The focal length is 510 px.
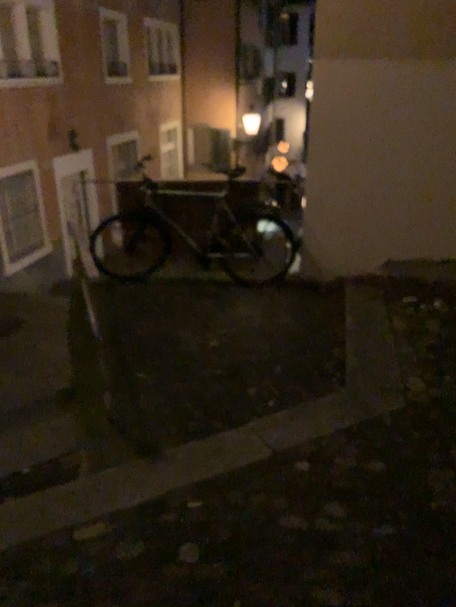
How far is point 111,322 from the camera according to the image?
12.9 feet

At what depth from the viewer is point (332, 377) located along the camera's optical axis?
309 centimetres

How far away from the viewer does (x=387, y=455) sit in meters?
2.31

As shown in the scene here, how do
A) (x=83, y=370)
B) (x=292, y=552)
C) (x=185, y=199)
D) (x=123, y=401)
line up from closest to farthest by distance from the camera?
(x=292, y=552) → (x=123, y=401) → (x=83, y=370) → (x=185, y=199)

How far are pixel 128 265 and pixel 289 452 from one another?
2860 millimetres

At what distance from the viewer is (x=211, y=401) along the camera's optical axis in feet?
9.72

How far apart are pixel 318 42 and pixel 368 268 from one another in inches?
72.2

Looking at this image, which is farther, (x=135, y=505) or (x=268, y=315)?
(x=268, y=315)

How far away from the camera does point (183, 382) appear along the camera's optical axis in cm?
316

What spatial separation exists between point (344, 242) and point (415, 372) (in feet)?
5.49

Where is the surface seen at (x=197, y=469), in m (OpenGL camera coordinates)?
(-0.13, -0.77, -2.26)

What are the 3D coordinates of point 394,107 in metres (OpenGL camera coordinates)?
(1.27, 1.45, -3.89)

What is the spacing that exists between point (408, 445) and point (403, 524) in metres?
0.51

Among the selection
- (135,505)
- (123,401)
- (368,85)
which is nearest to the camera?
(135,505)

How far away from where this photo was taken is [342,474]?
2191mm

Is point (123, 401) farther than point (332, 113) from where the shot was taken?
No

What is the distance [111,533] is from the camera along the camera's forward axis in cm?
193

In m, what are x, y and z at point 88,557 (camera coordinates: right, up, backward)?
(-0.50, -0.93, -1.82)

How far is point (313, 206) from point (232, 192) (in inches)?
29.4

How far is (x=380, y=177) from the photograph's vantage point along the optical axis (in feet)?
13.5

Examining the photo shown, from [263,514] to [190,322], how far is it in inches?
81.7

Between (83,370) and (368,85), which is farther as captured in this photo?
(368,85)

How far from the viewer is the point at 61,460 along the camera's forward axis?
8.15ft
